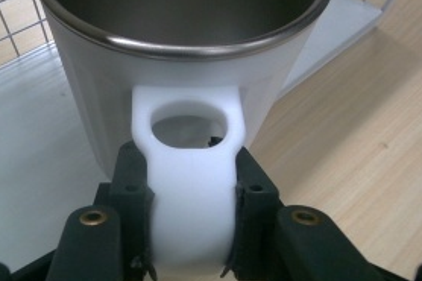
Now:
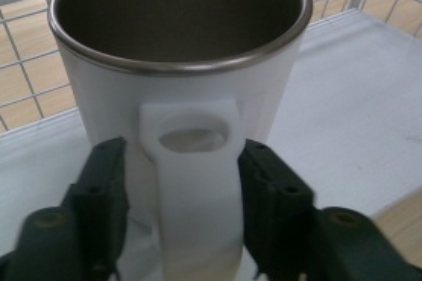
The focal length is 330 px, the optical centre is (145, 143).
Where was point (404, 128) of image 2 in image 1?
hidden
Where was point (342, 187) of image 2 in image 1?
hidden
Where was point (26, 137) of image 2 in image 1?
out of view
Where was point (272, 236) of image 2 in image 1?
on the gripper
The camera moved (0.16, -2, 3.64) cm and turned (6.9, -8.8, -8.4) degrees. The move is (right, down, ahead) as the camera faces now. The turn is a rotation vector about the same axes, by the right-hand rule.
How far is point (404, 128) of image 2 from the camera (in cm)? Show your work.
In image 1: hidden, so can't triangulate
Depth by eye ≈ 20.2 cm
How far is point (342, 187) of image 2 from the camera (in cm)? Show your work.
In image 1: hidden, so can't triangulate
Depth by eye ≈ 17.6 cm
